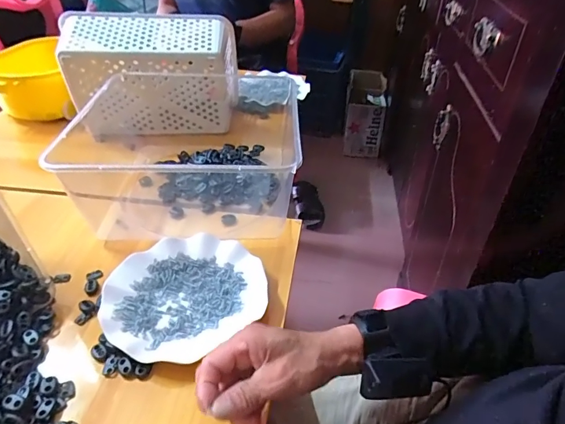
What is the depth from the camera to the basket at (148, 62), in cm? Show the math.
Edge pixels: (61, 72), (237, 72)
Real size across the line of sight ≈ 33.1 cm
Apparent size = 237 − 61 = 176 px
Focal length ≈ 410 px
Distance from the camera = focal length × real size / apparent size = 410 × 33.1 / 176 = 77.1 cm
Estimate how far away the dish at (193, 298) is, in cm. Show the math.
Edge pixels: (101, 298), (268, 298)
Real size across the line of sight ≈ 20.1 cm
Apparent size = 268 − 101 = 167 px
Distance from the camera = focal length × real size / apparent size = 410 × 20.1 / 167 = 49.3 cm
